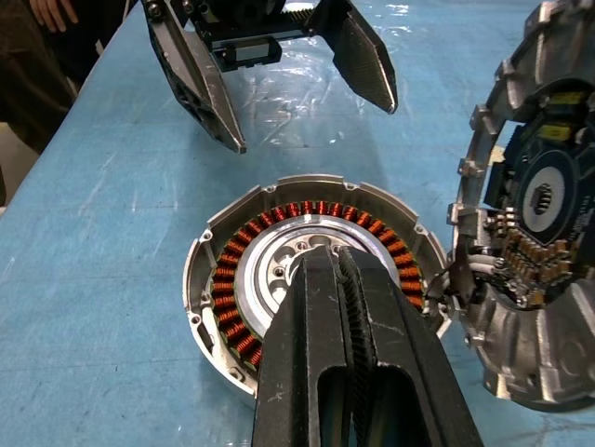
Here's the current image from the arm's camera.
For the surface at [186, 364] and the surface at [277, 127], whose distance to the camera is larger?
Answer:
the surface at [277, 127]
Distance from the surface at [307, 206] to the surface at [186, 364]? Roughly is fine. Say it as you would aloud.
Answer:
three inches
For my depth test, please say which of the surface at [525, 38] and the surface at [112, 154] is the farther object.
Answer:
the surface at [112, 154]
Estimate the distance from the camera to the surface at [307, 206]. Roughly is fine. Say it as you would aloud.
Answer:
six inches
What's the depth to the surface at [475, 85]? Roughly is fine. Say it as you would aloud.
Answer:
twelve inches
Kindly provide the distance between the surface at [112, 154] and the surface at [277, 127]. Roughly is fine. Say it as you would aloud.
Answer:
four inches
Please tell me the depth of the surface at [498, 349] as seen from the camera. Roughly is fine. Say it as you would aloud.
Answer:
four inches
